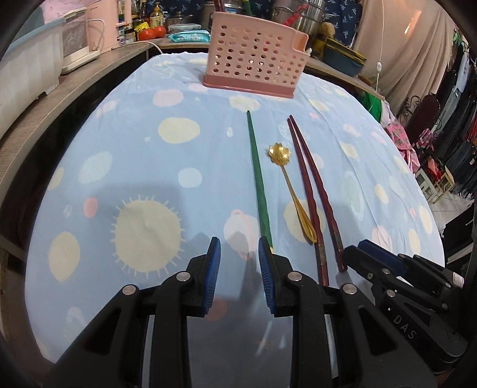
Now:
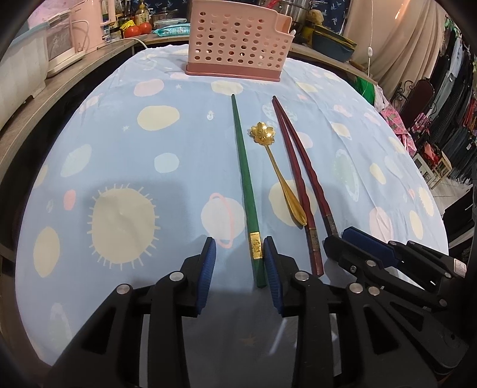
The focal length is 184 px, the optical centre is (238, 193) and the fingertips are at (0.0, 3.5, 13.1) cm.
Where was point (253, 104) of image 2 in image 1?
[269, 122]
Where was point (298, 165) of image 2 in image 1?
[310, 185]
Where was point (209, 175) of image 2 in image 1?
[230, 192]
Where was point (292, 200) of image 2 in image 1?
[304, 218]
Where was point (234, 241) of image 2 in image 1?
[252, 254]
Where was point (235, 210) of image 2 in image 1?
[254, 226]
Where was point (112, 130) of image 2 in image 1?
[132, 140]
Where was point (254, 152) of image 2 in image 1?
[271, 171]
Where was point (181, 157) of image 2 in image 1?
[203, 173]
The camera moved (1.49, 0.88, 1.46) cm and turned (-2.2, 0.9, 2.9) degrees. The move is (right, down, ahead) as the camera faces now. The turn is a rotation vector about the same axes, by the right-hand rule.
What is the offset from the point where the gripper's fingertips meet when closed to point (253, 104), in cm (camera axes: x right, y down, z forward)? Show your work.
In image 1: (269, 122)
Lens distortion: small
Corrected for the turn = (269, 122) rotated by (2.2, -0.9, -2.9) degrees = (263, 113)
Shift in x = 263 - 253 = 10 px
Pixels from centre = 263 - 238 = 25 px
Depth = (focal length * move right - pixels from centre * move ahead) / shift = (184 * 1.49 - 25 * 1.46) / 10 = (274.16 - 36.5) / 10 = 237.66 / 10 = 23.8 cm
Right of the camera ~ 2.1 cm
Down from the camera ~ -12.6 cm
Offset = (right, down, depth) - fingertips = (2.1, -12.6, 23.8) - (0.0, 3.5, 13.1) = (2.1, -16.1, 10.7) cm
Would closing now pinch that exact spot? no
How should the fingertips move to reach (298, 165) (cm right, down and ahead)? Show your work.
In image 1: (310, 185)
Lens distortion: small
Corrected for the turn = (310, 185) rotated by (2.2, -0.9, -2.9) degrees = (306, 174)
Shift in y = 174 - 165 = 9 px, too small to triangulate
Depth ~ 17.8 cm
Right of the camera ~ 6.1 cm
Down from the camera ~ -2.8 cm
Offset = (right, down, depth) - fingertips = (6.1, -2.8, 17.8) - (0.0, 3.5, 13.1) = (6.1, -6.3, 4.7) cm
Would closing now pinch that exact spot? no
